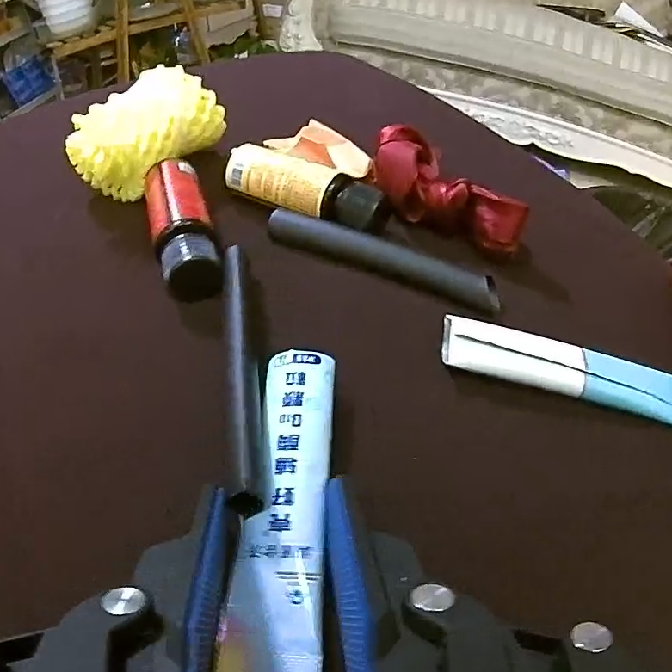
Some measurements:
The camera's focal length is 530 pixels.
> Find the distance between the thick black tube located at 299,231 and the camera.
194 mm
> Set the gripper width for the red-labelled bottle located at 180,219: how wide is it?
22 mm
